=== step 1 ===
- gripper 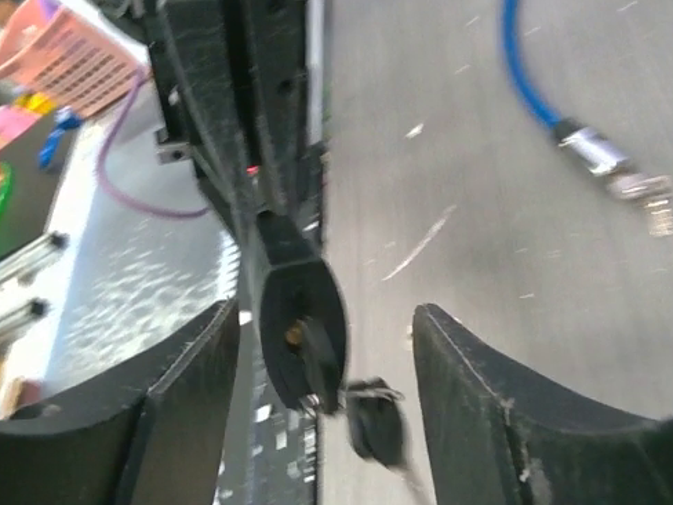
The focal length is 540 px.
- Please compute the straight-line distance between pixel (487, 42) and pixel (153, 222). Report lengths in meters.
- ~0.459 metres
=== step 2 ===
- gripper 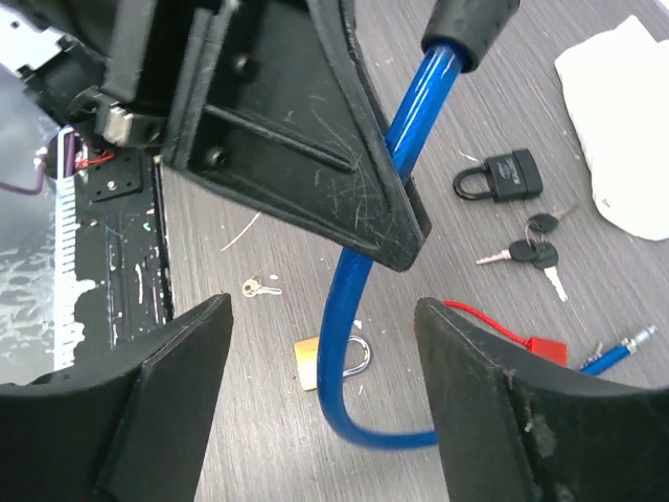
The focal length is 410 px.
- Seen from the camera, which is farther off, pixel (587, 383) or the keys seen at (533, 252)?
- The keys seen at (533, 252)
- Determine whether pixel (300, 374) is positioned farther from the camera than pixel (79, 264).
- No
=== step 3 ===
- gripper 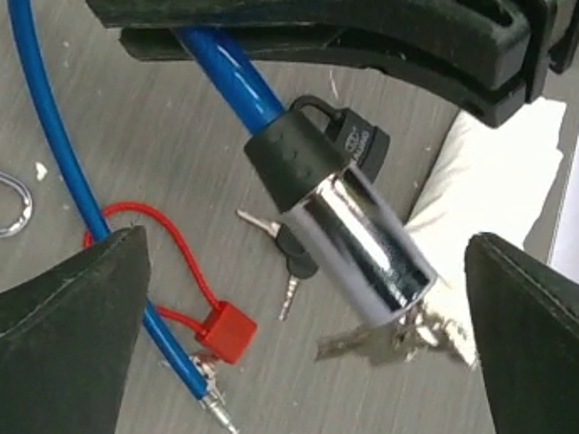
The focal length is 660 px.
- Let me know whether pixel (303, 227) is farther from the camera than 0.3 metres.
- No
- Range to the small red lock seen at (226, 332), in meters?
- ~0.469 metres
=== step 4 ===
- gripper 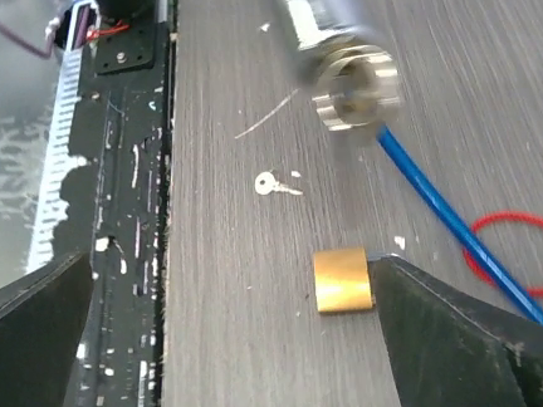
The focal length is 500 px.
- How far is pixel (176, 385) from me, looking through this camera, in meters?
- ~0.366 metres
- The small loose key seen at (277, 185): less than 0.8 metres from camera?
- Yes
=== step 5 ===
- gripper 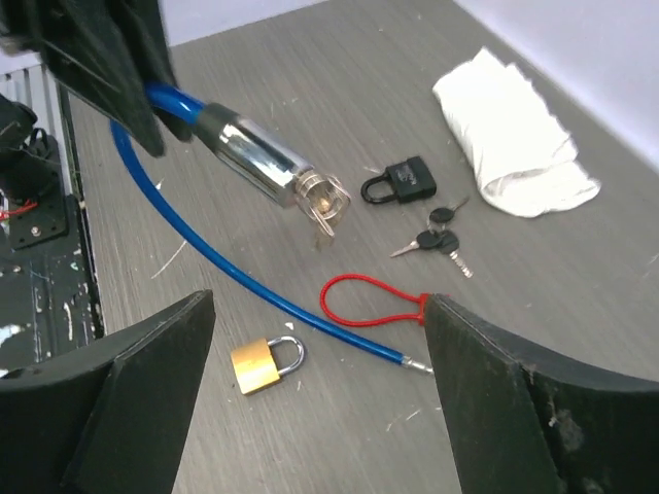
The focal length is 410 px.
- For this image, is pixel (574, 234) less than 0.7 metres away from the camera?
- Yes
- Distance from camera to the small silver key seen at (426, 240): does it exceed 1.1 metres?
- No
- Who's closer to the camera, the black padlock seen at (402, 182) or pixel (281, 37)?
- The black padlock seen at (402, 182)
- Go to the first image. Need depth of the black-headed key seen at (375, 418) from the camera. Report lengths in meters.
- ~0.175 metres
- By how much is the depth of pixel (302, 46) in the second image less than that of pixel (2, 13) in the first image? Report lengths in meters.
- 0.978 metres
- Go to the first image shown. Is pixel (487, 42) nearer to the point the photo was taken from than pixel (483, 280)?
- No
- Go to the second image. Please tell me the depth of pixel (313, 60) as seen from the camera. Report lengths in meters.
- ~0.119 metres
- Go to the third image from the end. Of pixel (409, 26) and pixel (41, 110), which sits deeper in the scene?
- Pixel (41, 110)
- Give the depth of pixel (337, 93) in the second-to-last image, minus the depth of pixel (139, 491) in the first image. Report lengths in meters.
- 0.052 metres
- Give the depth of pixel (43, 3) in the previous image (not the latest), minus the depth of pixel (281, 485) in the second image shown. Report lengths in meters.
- 0.254 metres
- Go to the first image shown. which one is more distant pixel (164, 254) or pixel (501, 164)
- Pixel (164, 254)
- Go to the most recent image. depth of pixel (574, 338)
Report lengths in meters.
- ~0.413 metres
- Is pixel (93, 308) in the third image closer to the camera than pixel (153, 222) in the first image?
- Yes
